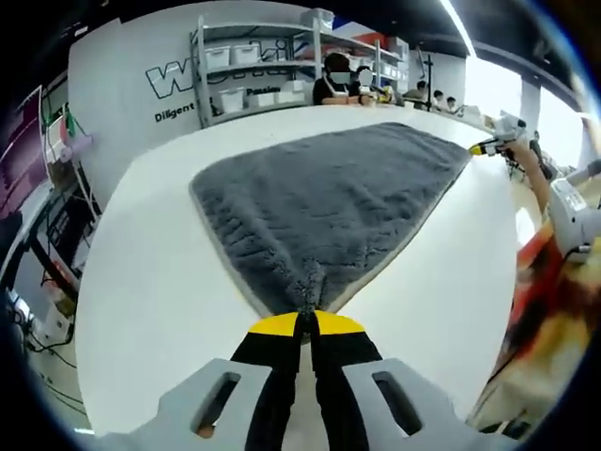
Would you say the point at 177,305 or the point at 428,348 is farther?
the point at 177,305

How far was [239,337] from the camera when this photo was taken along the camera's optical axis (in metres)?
0.115

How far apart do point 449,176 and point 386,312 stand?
0.297 m

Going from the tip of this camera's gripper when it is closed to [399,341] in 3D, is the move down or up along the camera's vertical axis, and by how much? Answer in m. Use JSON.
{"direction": "down", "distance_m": 0.026}

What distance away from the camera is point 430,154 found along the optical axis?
364 mm

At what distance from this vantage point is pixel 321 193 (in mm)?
237

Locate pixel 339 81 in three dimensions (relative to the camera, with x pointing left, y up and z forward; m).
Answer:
(-0.312, 1.264, 1.397)

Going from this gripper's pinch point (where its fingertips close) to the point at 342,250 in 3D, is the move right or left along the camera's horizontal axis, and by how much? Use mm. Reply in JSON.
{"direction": "right", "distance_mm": 35}

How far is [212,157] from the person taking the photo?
0.412m

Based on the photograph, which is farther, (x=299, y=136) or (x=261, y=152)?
(x=299, y=136)

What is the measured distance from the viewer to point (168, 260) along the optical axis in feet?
0.560

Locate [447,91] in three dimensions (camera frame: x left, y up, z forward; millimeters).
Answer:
(-3949, 3678, 3444)

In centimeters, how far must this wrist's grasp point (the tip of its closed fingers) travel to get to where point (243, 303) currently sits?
4.4

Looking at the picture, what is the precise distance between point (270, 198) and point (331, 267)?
119 mm

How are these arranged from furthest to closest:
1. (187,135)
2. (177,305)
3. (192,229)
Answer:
(187,135)
(192,229)
(177,305)

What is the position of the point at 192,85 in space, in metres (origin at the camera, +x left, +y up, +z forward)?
(1.391, 1.758, 1.743)

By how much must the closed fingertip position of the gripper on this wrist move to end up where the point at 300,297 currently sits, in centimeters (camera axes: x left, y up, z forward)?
(0.0, 0.0, 0.8)

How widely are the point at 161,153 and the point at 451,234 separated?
2.830 ft

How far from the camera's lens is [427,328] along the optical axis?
0.350 feet

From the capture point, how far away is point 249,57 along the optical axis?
5.014ft

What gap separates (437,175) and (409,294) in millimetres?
252

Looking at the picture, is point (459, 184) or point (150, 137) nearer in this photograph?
point (459, 184)

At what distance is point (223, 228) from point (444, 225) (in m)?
0.244

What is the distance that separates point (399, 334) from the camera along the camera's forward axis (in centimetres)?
10.8

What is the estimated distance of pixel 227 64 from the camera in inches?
57.48

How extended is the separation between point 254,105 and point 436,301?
2.546 m

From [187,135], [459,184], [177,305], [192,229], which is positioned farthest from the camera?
[187,135]
